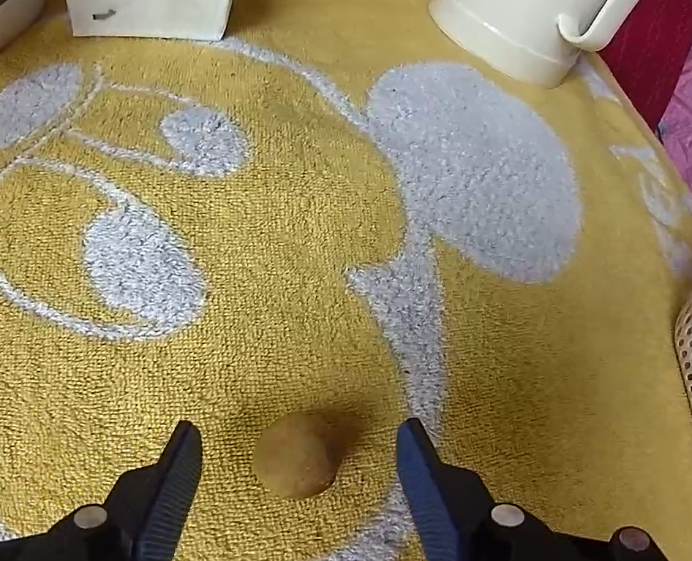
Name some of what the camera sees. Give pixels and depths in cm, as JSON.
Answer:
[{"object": "small round brown fruit", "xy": [298, 464], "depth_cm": 11.3}, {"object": "yellow towel", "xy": [230, 343], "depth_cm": 14.5}]

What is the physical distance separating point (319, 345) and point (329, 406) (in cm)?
2.2

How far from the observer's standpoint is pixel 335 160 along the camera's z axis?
0.192 m

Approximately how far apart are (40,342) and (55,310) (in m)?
0.013

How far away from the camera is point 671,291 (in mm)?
235

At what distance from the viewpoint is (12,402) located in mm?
114

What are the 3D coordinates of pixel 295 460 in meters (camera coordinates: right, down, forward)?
(-0.013, 0.048, 0.113)

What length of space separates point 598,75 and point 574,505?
1.243 ft

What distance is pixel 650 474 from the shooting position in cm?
17.0

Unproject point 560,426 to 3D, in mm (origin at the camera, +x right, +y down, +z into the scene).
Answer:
(92, 59, 167)

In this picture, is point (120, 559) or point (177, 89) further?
point (177, 89)

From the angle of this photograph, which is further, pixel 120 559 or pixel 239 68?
pixel 239 68

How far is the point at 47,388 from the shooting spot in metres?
0.120

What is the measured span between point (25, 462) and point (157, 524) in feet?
0.240

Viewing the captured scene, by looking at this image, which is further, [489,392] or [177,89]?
[177,89]

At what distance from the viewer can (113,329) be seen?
0.445 ft

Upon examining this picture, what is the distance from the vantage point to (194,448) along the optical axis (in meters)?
0.105

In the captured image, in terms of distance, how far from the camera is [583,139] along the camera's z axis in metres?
0.276
